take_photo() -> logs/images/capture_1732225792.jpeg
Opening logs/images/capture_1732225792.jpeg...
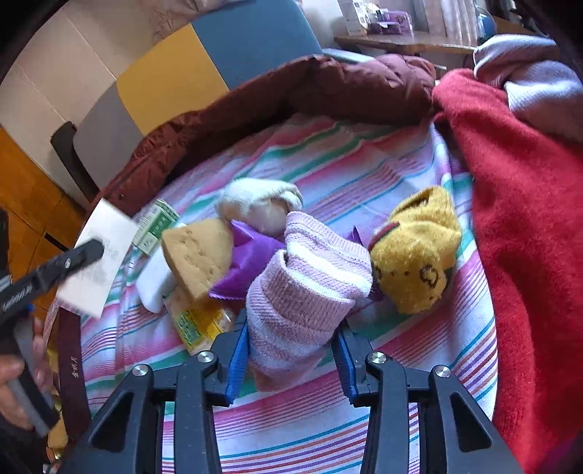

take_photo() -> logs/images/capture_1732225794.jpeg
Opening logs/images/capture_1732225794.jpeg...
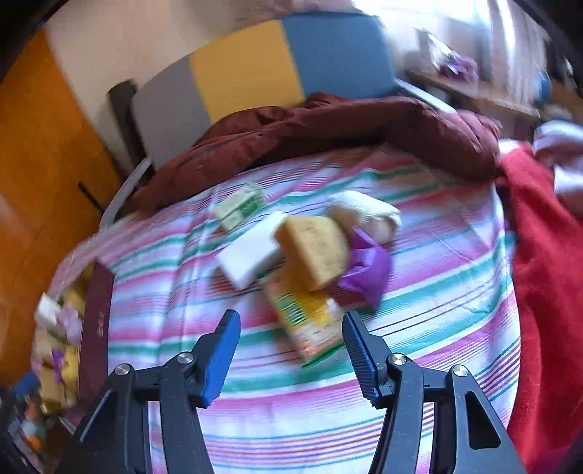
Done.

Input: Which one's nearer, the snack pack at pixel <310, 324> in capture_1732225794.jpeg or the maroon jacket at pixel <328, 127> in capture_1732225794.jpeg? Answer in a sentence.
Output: The snack pack is closer.
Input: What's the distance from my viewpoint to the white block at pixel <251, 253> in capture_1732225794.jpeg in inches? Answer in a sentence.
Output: The camera is 9.3 inches from the white block at pixel <251, 253> in capture_1732225794.jpeg.
